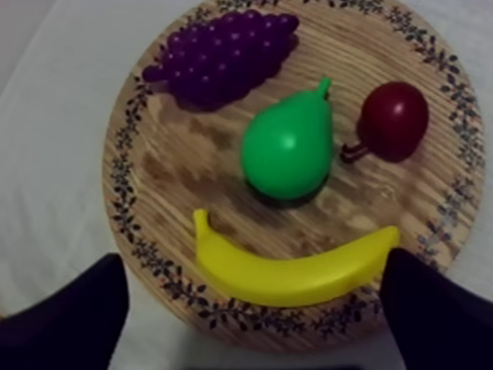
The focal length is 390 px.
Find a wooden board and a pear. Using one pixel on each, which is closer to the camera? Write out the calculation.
Wooden board: pixel (370, 45), depth ≈ 31.4 cm
Pear: pixel (285, 155), depth ≈ 25.5 cm
Comparison: 25.5 < 31.4
Answer: pear
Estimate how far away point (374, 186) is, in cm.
29.2
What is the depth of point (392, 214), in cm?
28.2
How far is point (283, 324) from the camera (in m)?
0.28
